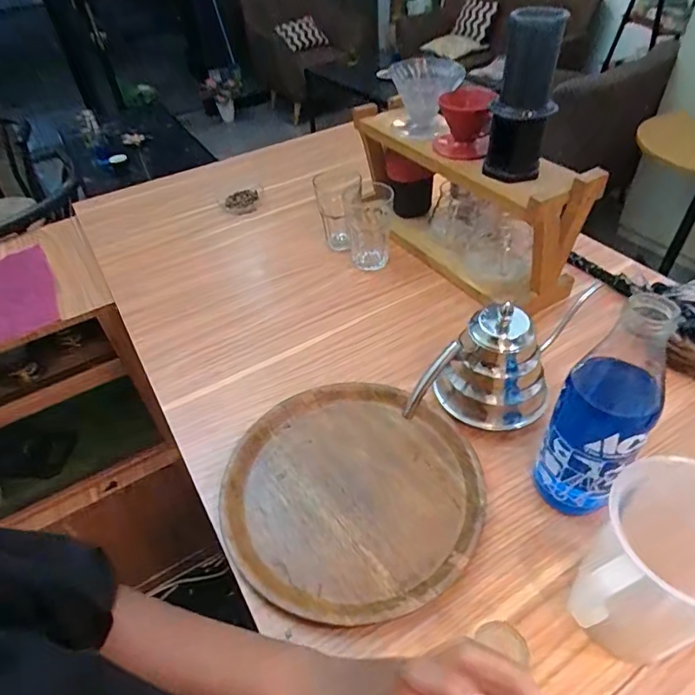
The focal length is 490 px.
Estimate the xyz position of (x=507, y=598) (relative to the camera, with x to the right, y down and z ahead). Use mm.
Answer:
(158, 247, 483)

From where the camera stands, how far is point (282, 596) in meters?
0.49

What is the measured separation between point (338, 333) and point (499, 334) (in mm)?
287

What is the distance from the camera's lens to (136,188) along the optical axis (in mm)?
1220

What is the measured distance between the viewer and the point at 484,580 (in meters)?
0.49

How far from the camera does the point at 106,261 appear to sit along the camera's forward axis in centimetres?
103.5

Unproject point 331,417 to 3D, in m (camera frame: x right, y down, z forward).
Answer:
(-0.021, 0.093, 0.653)

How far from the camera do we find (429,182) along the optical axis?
0.91 meters

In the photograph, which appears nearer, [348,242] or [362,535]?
[362,535]

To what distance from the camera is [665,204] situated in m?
1.96

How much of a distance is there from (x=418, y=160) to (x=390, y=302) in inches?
10.38

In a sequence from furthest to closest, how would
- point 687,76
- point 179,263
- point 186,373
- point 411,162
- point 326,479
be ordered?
point 687,76 > point 179,263 > point 411,162 > point 186,373 > point 326,479

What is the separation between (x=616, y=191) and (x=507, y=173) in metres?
1.88

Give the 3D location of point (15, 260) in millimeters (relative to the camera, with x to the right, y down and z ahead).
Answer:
(-757, -199, 1117)

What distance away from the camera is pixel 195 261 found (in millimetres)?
988

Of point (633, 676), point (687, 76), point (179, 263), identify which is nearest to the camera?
point (633, 676)

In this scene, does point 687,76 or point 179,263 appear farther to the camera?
point 687,76

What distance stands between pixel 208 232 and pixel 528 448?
2.585ft

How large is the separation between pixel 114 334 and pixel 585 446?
83.0 cm

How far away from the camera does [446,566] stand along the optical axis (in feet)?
1.63

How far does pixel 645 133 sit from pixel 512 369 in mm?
1802

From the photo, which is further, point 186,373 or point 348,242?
point 348,242

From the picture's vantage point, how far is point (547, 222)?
0.64 m
